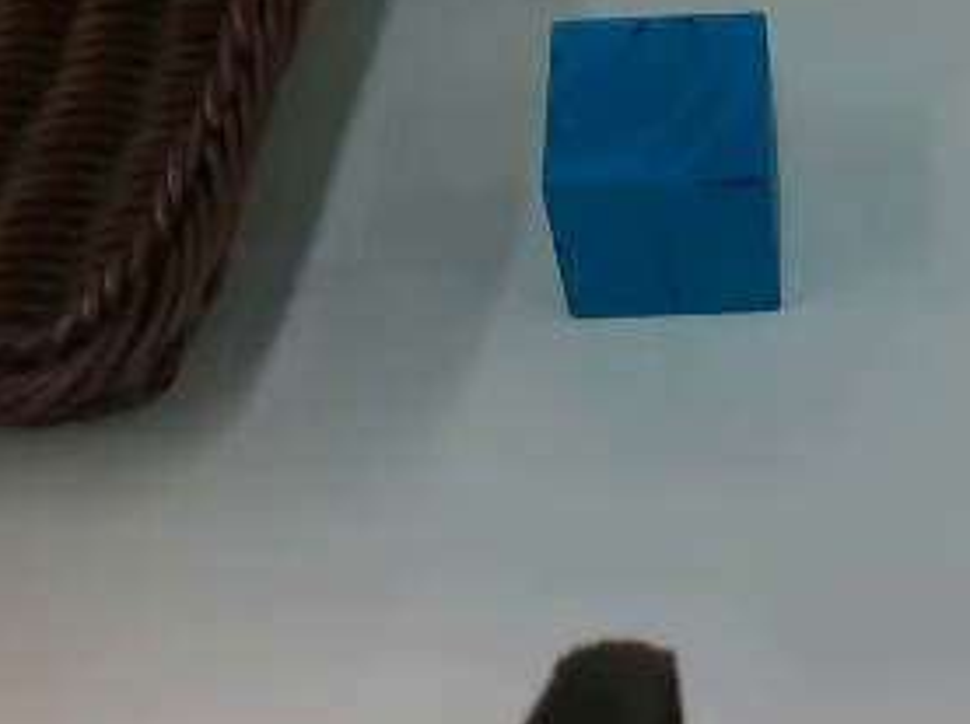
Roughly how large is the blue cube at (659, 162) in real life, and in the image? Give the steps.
Actual span: about 6.6 cm
Edges: (655, 18), (665, 311)
Apparent span = sqrt((665 - 655)^2 + (311 - 18)^2) = 293 px
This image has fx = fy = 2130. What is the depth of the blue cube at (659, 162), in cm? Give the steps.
Depth = focal length * actual span / apparent span = 2130 * 6.6 / 293 = 48.0 cm
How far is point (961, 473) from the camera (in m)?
0.455
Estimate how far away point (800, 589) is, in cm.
43.9
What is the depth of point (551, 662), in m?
0.432
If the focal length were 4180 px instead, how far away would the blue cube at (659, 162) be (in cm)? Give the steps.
Depth = focal length * actual span / apparent span = 4180 * 6.6 / 293 = 94.2 cm
